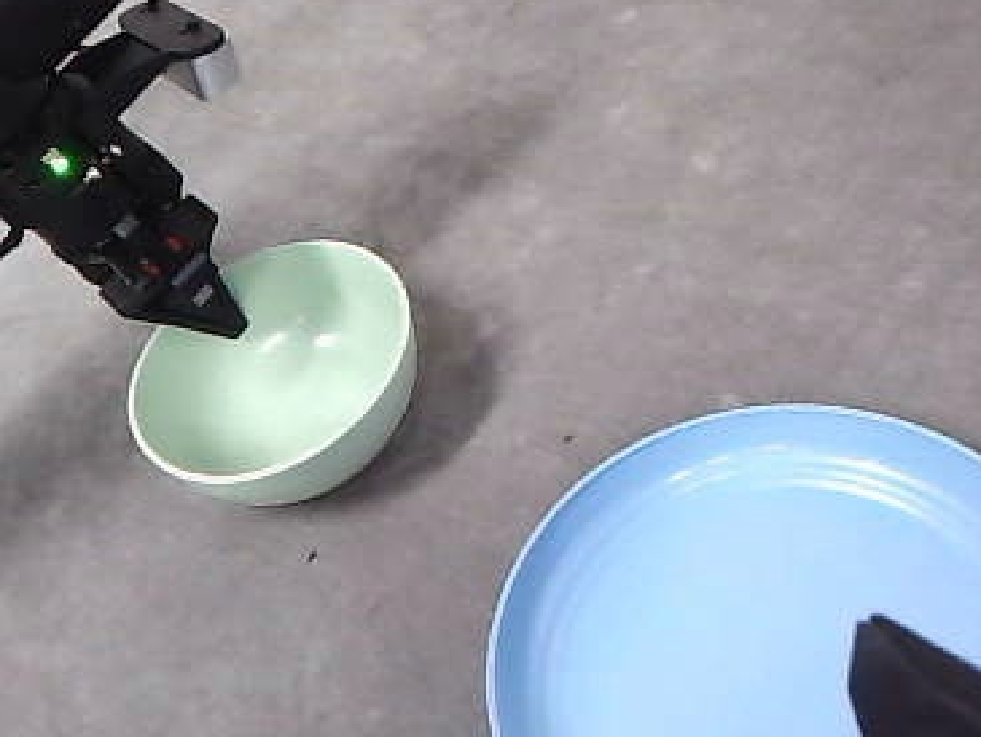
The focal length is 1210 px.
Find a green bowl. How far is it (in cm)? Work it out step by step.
Location: (267, 418)
Edge pixels: (176, 476), (396, 274)
Span in the image = √((396 − 176)² + (476 − 274)²) = 299 px
Physical span ≈ 13.4 cm
Depth = focal length × physical span ÷ span in the image = 1210 × 13.4 ÷ 299 = 54.2 cm
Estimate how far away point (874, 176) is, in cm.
54.4
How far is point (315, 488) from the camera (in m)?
0.517
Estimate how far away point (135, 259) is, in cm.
51.8
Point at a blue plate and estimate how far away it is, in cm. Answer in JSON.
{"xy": [686, 601], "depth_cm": 44.4}
